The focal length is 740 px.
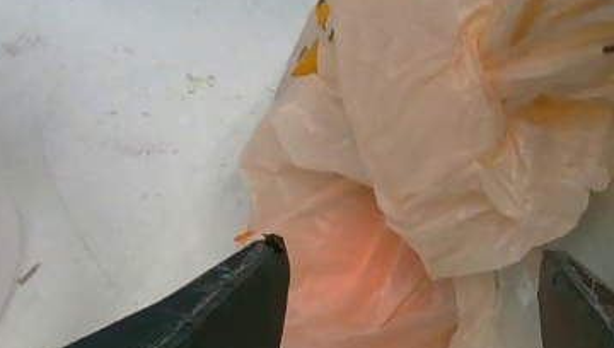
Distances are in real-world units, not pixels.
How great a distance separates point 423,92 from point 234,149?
0.202m

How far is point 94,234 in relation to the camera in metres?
0.376

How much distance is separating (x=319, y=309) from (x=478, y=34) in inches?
5.46

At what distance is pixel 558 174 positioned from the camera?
211mm

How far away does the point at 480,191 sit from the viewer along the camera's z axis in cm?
21.0

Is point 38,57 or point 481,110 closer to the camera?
point 481,110

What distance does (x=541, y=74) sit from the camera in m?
0.187

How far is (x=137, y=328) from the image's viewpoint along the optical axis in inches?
4.06

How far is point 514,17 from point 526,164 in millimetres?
47

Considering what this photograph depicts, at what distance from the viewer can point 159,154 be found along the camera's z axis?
1.291ft

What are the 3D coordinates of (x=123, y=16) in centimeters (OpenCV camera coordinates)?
(-9.9, -8.7, 43.2)

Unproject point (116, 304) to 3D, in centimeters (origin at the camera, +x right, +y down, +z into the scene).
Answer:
(-8.6, 6.0, 36.0)

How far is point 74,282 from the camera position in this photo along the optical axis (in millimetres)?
366

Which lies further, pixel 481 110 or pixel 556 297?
pixel 481 110

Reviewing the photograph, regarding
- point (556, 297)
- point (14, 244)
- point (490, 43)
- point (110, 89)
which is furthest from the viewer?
point (110, 89)

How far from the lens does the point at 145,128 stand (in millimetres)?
400

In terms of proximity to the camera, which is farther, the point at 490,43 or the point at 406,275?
the point at 406,275

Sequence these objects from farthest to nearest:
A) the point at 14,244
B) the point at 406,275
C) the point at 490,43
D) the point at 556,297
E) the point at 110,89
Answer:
1. the point at 110,89
2. the point at 14,244
3. the point at 406,275
4. the point at 490,43
5. the point at 556,297

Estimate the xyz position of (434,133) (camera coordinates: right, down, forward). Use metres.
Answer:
(0.036, -0.011, 0.206)

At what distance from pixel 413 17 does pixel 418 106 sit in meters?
0.024

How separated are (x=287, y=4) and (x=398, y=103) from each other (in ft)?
0.782

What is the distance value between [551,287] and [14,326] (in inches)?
11.52

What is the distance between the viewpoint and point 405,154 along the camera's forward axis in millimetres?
213
